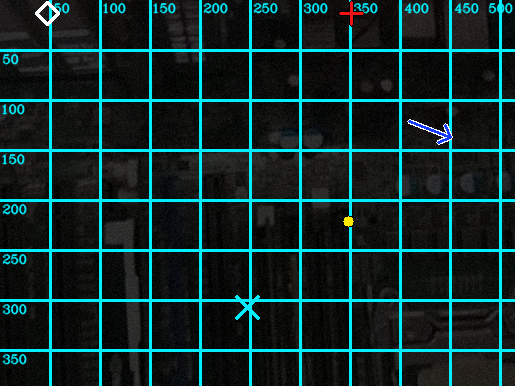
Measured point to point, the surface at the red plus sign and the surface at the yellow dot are 8.1 cm apart.
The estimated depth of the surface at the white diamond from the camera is 21.5 cm.
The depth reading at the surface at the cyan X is 25.4 cm.
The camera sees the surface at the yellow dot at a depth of 25.2 cm.
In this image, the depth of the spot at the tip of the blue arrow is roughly 27.0 cm.
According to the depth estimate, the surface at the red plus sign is 25.9 cm from the camera.
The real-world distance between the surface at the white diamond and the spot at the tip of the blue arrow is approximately 16.1 cm.
